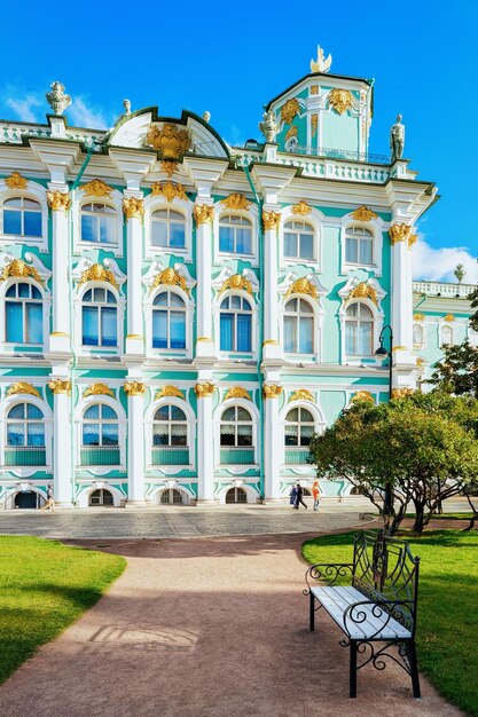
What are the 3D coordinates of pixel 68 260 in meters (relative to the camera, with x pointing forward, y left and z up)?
(25.39, 8.18, 4.69)

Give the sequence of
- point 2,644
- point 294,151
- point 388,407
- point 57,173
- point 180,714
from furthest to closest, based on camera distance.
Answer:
point 294,151 → point 57,173 → point 388,407 → point 2,644 → point 180,714

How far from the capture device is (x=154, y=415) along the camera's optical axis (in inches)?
1025

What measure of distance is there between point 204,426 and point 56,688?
19690mm

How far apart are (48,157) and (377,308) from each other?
18119 millimetres

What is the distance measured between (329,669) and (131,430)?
1968 cm

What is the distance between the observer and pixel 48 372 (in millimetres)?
25094

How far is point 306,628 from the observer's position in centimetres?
805

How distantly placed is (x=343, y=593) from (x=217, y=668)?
218 cm

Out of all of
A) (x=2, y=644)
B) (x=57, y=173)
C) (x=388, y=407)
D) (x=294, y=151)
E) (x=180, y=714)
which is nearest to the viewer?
(x=180, y=714)

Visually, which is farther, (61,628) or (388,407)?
(388,407)

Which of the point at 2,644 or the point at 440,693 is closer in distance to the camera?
the point at 440,693

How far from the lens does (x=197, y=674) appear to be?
645cm

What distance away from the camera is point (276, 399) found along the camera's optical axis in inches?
1045

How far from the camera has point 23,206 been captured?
25.4m

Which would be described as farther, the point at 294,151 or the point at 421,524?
the point at 294,151

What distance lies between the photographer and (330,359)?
2792cm

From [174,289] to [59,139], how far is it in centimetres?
860

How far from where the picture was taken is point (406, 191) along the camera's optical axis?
2823 cm

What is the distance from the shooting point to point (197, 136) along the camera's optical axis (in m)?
26.9

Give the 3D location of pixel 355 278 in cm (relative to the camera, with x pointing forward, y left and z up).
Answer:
(2847, -628, 428)

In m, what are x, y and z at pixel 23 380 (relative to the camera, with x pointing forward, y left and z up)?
(24.91, 10.12, -1.05)

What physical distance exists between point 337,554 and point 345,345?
1644cm
